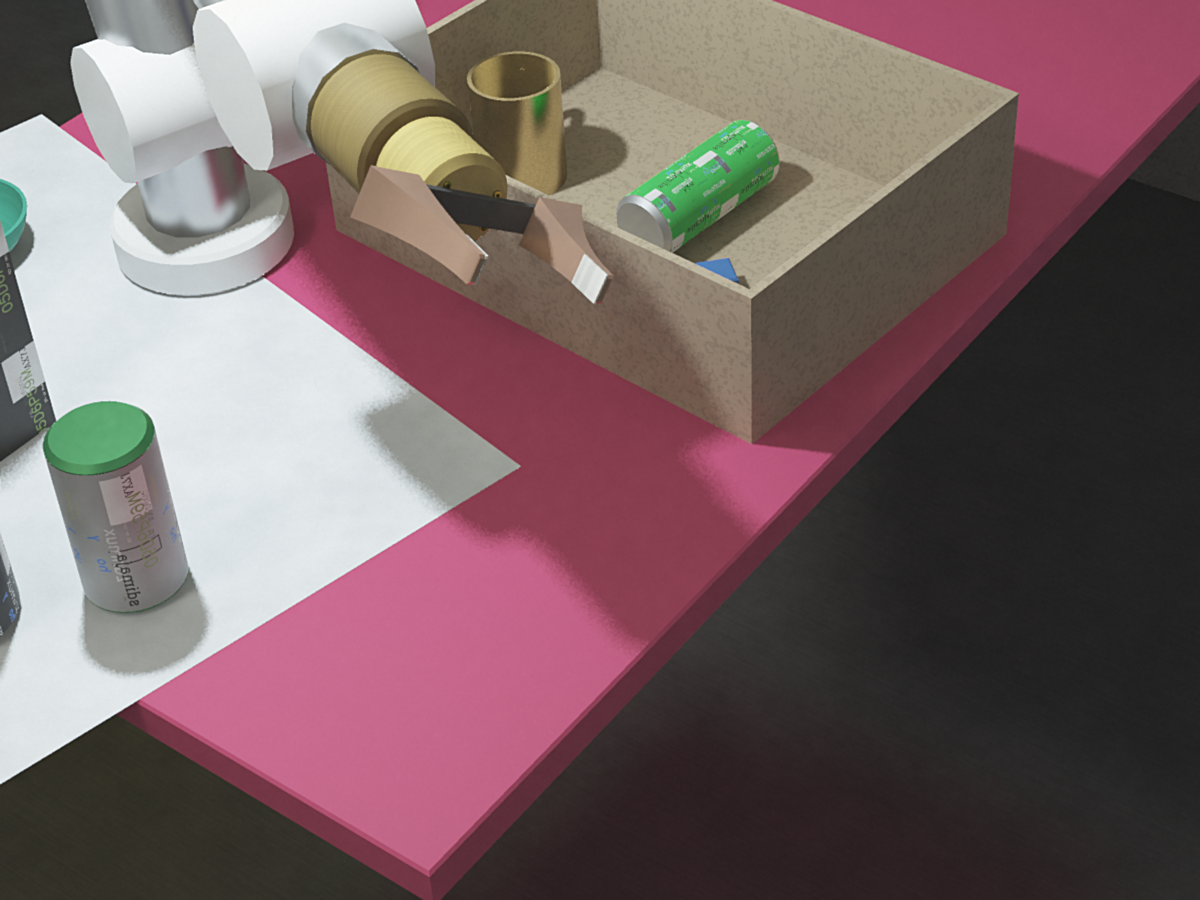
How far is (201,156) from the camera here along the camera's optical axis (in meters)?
1.532

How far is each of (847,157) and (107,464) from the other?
2.159ft

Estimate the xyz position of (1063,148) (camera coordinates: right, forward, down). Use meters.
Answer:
(0.358, 1.666, -0.233)

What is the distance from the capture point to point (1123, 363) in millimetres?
2499

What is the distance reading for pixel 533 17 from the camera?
169.4 centimetres

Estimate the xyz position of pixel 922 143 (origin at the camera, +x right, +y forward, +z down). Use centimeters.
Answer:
(23.7, 158.4, -22.5)

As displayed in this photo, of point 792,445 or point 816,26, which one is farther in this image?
point 816,26

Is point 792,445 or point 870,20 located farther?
point 870,20

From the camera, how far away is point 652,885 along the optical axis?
196.8 cm

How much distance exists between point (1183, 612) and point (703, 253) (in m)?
0.860

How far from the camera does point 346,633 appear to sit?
1.309m

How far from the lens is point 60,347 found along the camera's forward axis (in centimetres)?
153.8

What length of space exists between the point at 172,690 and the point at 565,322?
389 millimetres

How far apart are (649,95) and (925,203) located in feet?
1.163

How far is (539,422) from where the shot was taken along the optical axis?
1.449 meters

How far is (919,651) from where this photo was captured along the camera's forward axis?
7.124ft

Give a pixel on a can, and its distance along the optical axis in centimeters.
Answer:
[700, 186], 156.4 centimeters
